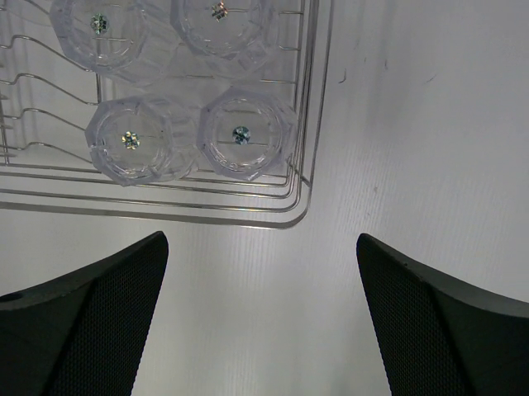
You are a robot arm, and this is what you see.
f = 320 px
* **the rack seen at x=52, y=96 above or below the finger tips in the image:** above
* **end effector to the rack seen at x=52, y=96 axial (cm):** 22.1
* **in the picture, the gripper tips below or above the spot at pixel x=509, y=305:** above
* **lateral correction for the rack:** left
